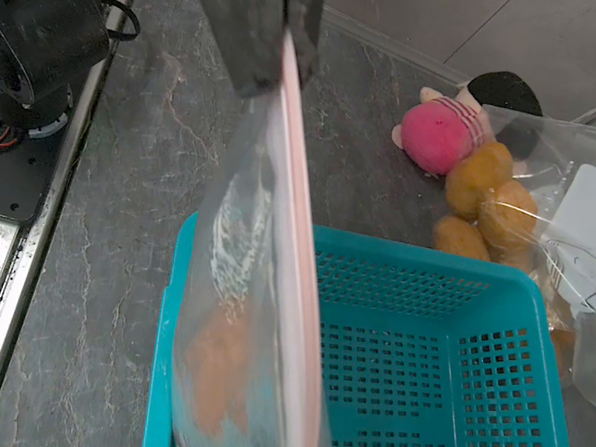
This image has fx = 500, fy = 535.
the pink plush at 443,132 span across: 8.6 cm.
